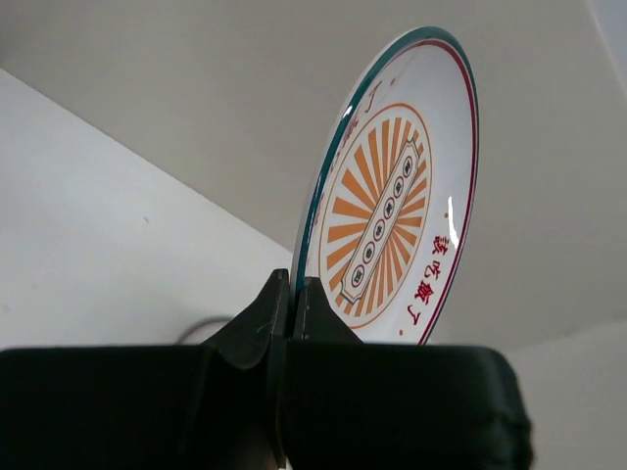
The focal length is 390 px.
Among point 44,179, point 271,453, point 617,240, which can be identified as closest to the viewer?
point 271,453

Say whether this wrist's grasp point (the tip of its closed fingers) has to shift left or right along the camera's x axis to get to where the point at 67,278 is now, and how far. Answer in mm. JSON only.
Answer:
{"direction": "left", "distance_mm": 270}

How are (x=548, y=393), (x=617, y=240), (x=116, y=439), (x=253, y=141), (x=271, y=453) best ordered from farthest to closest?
(x=548, y=393), (x=617, y=240), (x=253, y=141), (x=271, y=453), (x=116, y=439)

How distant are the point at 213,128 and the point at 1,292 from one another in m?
0.311

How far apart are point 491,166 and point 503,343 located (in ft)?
1.955

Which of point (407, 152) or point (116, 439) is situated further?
point (407, 152)

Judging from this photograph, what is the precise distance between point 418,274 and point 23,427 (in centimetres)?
25.4

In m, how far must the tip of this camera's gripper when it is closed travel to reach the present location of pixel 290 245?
0.568

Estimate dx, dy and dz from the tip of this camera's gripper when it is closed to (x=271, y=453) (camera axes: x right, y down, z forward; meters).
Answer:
(-0.003, 0.028, -0.070)

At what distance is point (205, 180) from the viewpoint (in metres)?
0.607

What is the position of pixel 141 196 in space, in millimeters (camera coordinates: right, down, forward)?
(-248, -61, 552)

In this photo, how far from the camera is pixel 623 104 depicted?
0.477 metres

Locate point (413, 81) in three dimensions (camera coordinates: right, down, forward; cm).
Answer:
(4.9, -7.6, 18.6)

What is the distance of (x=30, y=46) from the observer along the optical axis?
0.460m

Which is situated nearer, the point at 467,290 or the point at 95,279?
the point at 95,279

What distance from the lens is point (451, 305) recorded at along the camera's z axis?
849 mm

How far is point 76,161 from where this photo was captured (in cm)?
50.2

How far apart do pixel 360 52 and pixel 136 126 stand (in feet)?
1.058

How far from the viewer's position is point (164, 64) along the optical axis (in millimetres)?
469

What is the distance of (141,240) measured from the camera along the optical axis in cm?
51.9

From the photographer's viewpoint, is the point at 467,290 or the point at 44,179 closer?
the point at 44,179

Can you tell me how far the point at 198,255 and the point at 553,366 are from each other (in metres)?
0.874

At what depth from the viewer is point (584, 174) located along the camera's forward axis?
0.563 meters

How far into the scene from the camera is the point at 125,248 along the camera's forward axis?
497 mm

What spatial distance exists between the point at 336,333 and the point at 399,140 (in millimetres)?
143

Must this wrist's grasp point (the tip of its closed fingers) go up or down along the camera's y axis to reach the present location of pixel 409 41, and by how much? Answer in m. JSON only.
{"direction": "up", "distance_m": 0.097}

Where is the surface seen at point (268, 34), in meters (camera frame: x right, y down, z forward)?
(-0.051, -0.234, 0.438)
